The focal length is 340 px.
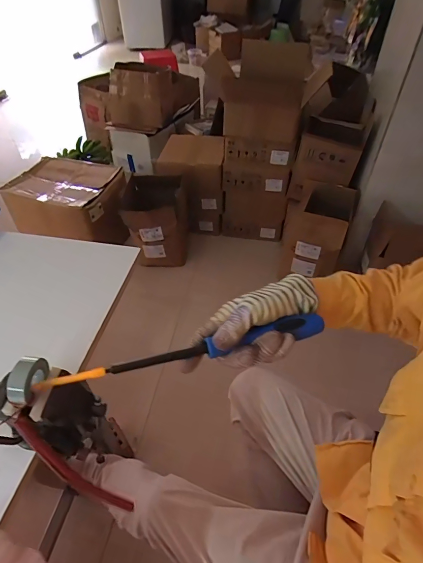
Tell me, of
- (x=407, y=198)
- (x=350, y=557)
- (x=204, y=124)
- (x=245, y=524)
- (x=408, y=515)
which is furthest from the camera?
(x=204, y=124)

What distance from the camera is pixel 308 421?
2.042 ft

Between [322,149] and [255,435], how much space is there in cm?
125.2

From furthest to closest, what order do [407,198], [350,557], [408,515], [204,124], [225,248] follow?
[204,124], [225,248], [407,198], [350,557], [408,515]

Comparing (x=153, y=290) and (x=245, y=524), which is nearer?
(x=245, y=524)

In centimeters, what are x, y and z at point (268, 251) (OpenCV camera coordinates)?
(32.0, -17.1, 190.0)

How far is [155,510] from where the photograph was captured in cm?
51.2

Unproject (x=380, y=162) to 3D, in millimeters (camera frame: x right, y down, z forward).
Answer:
(745, -524, 1486)

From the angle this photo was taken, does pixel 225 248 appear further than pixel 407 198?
Yes

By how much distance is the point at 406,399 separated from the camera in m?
0.313

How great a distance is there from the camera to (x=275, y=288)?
15.07 inches

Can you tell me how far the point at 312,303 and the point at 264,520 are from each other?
34.9 centimetres

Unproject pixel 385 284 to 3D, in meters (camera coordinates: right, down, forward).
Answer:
(0.225, 0.004, 0.436)

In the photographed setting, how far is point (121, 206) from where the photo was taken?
1417mm

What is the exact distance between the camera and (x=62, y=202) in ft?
4.767

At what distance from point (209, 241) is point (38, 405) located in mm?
1595

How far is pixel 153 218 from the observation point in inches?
56.01

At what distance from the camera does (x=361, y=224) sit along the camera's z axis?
157.0 cm

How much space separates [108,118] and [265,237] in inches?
43.90

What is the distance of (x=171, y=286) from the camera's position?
66.02 inches

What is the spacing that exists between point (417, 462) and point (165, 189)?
145.5cm

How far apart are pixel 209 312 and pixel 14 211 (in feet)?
3.296

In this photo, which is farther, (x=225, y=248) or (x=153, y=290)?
(x=225, y=248)
